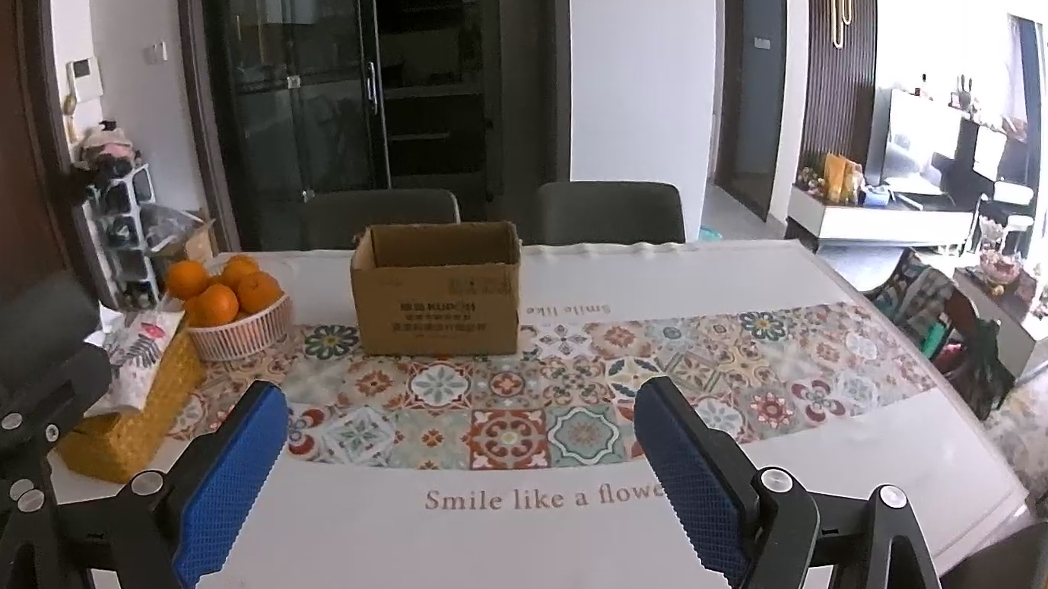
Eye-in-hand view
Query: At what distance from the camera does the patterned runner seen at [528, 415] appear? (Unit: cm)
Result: 56.8
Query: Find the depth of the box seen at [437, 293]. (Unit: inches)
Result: 25.1
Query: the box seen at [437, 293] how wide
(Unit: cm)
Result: 23.2
